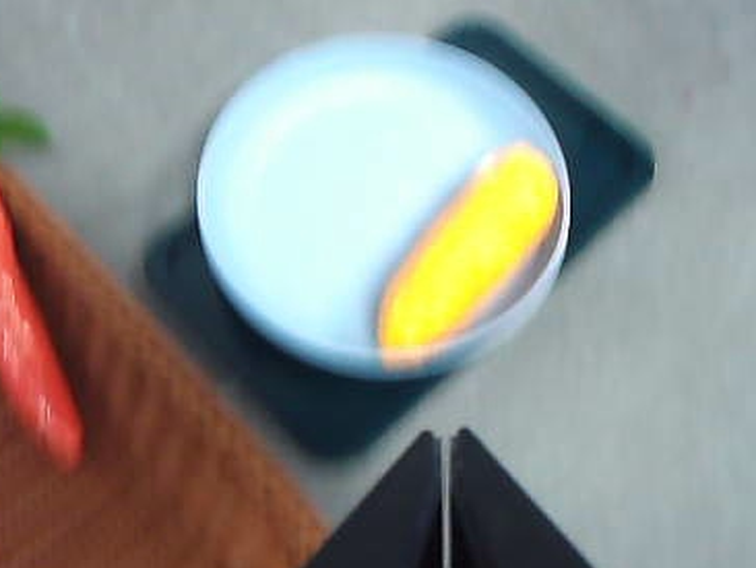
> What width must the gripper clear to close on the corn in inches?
2.0 inches
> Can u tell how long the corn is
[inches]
5.5 inches
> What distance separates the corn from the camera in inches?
19.2 inches
